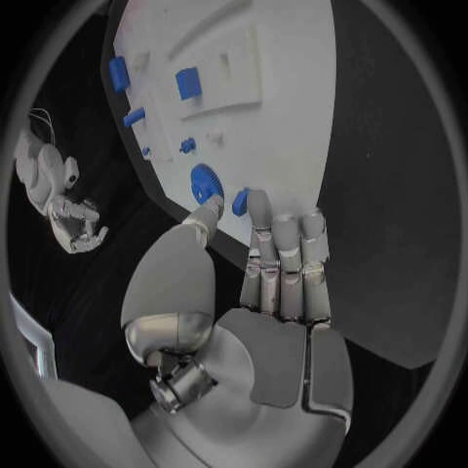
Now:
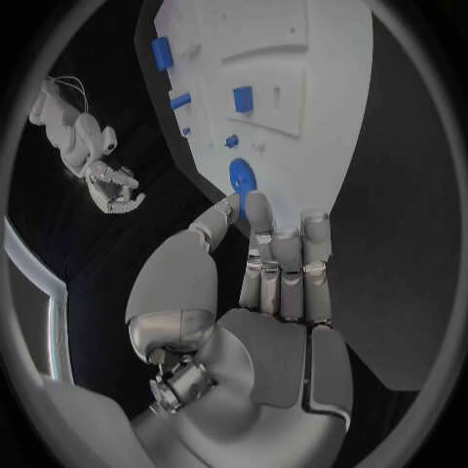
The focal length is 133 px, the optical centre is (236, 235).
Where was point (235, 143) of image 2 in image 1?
[192, 147]
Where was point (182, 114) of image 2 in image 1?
[141, 134]
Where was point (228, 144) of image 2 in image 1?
[184, 149]
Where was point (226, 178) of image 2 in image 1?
[189, 192]
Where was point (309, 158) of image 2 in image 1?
[278, 127]
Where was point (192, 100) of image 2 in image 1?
[146, 114]
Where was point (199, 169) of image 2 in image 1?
[165, 192]
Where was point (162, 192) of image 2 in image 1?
[138, 227]
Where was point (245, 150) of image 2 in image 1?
[203, 151]
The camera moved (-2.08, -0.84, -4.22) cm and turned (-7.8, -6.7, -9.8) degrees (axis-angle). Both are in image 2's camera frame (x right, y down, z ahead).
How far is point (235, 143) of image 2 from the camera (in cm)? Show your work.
Same point in image 1: (192, 147)
Lens distortion: too large to triangulate
Estimated depth ≈ 18.5 cm
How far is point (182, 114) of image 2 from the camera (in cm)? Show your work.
Same point in image 1: (141, 134)
Lens distortion: too large to triangulate
Estimated depth ≈ 24.3 cm
